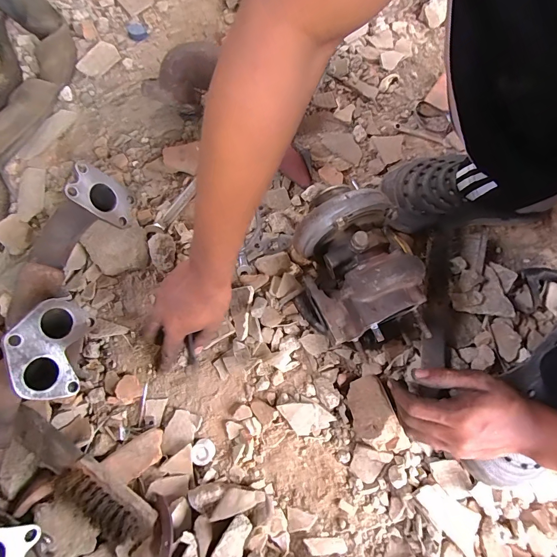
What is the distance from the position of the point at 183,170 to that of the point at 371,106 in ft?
1.107

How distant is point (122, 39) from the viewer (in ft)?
2.118

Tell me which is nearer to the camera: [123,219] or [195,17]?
[123,219]

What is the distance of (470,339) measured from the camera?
0.474m

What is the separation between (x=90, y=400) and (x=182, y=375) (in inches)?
4.79

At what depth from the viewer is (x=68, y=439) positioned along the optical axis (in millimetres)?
443

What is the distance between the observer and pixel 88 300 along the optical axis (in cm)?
50.7

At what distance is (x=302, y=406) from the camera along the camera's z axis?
45.8cm

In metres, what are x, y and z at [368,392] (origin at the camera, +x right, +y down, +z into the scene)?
(0.115, 0.147, 0.453)

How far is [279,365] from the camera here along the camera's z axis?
0.474m

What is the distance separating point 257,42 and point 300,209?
1.042 ft

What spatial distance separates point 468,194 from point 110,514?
1.878 ft

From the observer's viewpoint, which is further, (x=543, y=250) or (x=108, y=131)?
(x=108, y=131)

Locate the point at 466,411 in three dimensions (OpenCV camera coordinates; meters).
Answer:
(0.184, 0.130, 0.345)

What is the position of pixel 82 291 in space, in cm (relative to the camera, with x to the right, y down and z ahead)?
(-28.2, 1.9, 50.6)

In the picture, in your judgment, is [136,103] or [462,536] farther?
[136,103]

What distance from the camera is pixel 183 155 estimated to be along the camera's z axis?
0.546 meters

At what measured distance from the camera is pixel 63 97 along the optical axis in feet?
1.954

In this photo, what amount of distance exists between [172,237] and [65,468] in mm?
312

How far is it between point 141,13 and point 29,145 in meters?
0.335

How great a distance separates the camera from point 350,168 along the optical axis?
0.565 meters

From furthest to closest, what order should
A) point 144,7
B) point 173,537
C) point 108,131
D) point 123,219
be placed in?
point 144,7 → point 108,131 → point 123,219 → point 173,537

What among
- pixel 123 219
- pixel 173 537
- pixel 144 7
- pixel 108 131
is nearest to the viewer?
pixel 173 537
